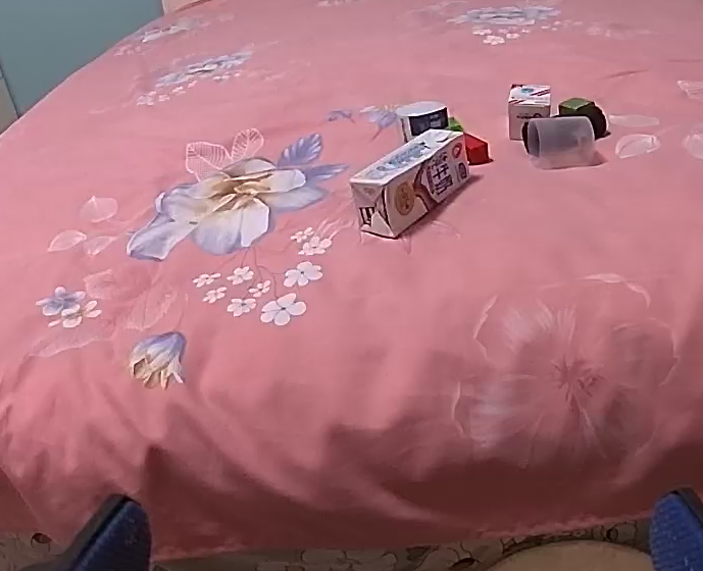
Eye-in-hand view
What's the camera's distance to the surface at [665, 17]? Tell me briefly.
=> Looks like 0.976 m.
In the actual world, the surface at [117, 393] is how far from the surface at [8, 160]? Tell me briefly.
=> About 0.771 m.
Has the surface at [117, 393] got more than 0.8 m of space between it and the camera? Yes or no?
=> no
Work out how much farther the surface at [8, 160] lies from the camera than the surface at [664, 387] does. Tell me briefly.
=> Estimated 0.605 m.
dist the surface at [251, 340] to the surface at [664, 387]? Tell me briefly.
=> Best guess: 0.278 m.
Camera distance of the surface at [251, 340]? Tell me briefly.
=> Looks like 0.423 m.
